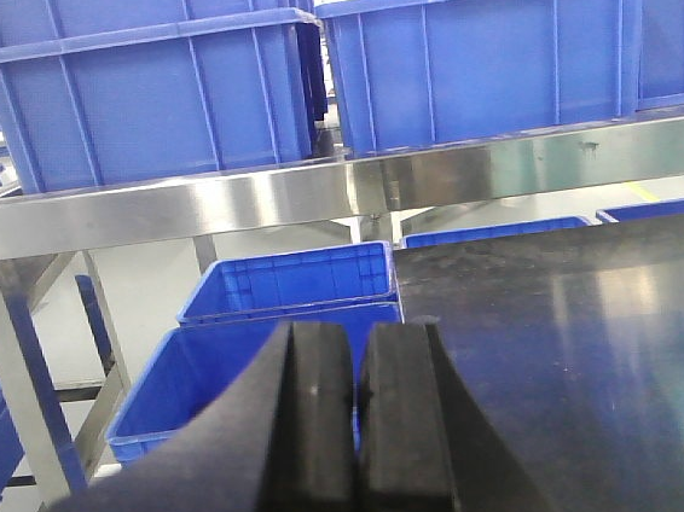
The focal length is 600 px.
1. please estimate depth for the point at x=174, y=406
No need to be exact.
Estimated at 1013 millimeters.
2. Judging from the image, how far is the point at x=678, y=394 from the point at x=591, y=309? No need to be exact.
Straight line: 113 millimeters.
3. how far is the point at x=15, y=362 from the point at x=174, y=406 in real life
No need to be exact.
Approximately 361 millimeters.
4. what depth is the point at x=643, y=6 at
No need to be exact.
Maybe 693 millimeters.
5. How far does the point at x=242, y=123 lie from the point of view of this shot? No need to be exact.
The camera is 635 millimeters from the point at x=242, y=123.
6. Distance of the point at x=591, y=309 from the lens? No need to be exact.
The depth is 463 millimeters.
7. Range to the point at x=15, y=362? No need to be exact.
Estimated at 689 millimeters.
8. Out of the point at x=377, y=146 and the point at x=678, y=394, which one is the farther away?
It's the point at x=377, y=146.
